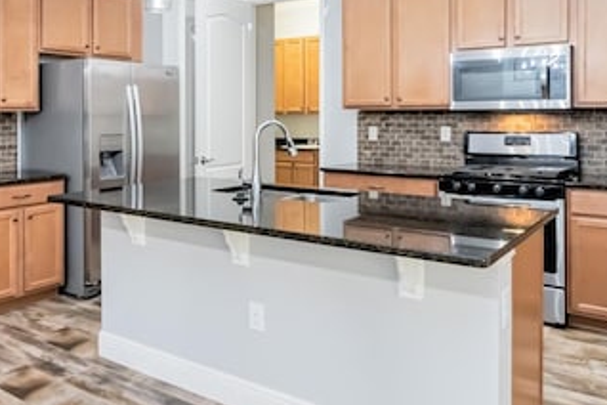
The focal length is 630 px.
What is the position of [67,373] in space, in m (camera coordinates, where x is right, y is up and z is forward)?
(-1.18, -0.84, 3.16)

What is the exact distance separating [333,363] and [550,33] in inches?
107

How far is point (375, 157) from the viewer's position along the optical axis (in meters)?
5.20

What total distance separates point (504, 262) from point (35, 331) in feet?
9.27

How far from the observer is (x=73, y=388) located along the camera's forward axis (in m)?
2.99

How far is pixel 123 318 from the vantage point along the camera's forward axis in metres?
3.25

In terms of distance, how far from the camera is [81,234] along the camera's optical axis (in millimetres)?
4409

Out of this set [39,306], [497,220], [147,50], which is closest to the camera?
[497,220]

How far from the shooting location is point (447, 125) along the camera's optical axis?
485cm

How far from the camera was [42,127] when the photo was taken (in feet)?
14.8

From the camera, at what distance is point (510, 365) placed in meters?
2.36

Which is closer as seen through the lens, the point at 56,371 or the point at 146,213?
the point at 146,213

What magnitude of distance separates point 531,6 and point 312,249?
258 cm

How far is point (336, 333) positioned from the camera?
252cm

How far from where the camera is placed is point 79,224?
4405mm

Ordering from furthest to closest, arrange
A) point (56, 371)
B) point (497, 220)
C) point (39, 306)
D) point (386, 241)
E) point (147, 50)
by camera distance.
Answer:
1. point (147, 50)
2. point (39, 306)
3. point (56, 371)
4. point (497, 220)
5. point (386, 241)

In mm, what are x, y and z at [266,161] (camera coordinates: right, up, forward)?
(-434, 478, 7148)

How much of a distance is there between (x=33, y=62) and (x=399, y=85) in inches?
106

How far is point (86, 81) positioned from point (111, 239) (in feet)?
5.01

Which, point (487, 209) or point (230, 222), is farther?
point (487, 209)

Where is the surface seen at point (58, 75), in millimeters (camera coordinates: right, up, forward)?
(-1772, 916, 4373)

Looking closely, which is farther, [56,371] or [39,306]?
[39,306]

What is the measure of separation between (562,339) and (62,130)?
11.5 feet
